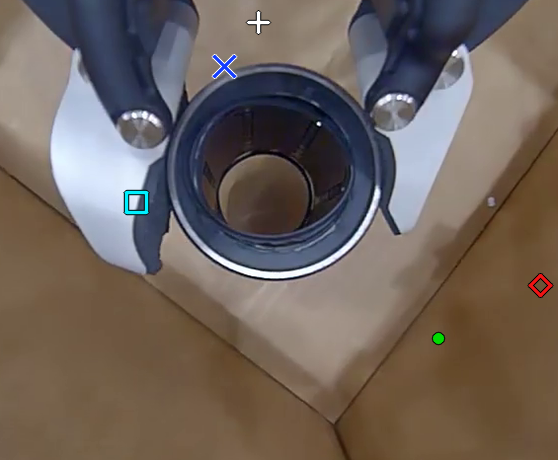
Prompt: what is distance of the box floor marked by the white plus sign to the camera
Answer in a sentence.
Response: The distance from the camera to the box floor marked by the white plus sign is 19.7 centimetres.

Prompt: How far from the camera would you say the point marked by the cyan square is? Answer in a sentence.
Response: From where the picture was taken, the point marked by the cyan square is about 9.3 centimetres away.

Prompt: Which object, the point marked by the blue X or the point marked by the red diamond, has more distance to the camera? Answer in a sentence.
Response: Between the point marked by the red diamond and the point marked by the blue X, the one that lies farther from the camera is the point marked by the blue X.

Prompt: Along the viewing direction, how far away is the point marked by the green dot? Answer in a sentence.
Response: From the viewpoint of this photo, the point marked by the green dot is 17.4 centimetres away.

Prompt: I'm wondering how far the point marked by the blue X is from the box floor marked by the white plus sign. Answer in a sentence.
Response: A straight line from the box floor marked by the white plus sign to the point marked by the blue X would be 2.3 centimetres long.

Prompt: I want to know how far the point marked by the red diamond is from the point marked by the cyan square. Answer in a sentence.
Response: Between the point marked by the red diamond and the point marked by the cyan square, the distance is 11.7 centimetres.

